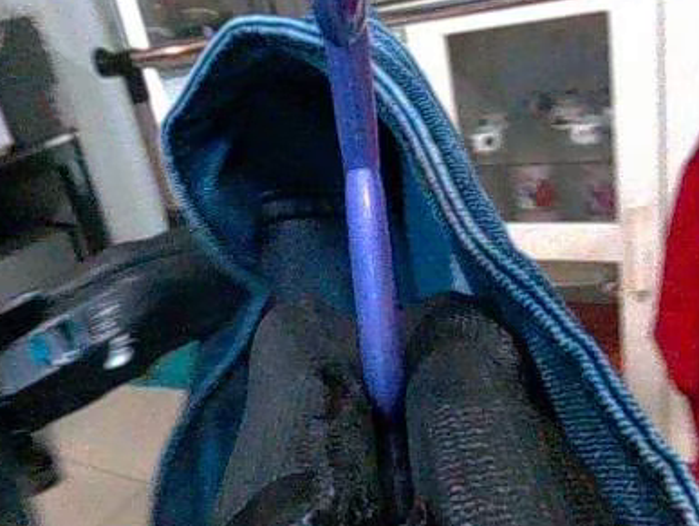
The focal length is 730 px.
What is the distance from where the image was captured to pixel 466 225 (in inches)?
3.53

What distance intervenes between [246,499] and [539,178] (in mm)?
1033

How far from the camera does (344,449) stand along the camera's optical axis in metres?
0.07

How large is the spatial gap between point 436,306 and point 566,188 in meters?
1.00

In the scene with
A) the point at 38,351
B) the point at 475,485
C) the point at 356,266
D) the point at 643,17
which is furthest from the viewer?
the point at 643,17

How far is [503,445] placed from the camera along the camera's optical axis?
0.06 meters

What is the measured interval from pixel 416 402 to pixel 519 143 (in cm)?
101.1

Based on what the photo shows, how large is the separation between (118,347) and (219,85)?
8.4cm

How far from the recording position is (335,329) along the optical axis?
8.4 centimetres

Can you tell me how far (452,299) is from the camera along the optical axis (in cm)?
8.8

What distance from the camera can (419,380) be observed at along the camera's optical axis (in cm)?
7.3

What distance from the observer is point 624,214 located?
0.98 metres

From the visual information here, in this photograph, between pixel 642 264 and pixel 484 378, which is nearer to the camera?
pixel 484 378

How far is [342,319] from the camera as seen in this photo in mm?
88

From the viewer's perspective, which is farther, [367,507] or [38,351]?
[38,351]

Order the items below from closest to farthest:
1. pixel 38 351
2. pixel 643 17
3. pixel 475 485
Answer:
pixel 475 485 → pixel 38 351 → pixel 643 17

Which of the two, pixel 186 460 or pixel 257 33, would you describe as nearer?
pixel 257 33

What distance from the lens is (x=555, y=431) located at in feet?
0.22

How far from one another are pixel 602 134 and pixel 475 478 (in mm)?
983

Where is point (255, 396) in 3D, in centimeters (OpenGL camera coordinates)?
(-1.0, -1.4, -7.5)

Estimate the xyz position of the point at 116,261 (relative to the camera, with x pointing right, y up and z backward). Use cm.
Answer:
(-5.9, 0.0, -18.5)

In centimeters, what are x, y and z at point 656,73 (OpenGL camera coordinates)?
(36.8, 22.7, -89.0)
